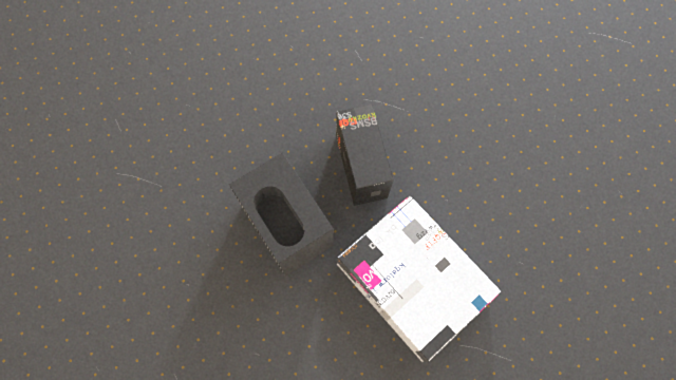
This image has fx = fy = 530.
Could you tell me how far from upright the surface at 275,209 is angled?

90 degrees

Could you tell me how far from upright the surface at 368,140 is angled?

90 degrees

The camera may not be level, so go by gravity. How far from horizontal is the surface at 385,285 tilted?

0 degrees

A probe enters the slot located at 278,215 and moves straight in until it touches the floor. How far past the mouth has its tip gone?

3.0 centimetres

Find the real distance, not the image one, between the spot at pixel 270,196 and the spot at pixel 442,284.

19.2 centimetres

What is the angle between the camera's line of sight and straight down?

18 degrees

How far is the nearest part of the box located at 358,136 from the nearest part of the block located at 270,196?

4.3 centimetres

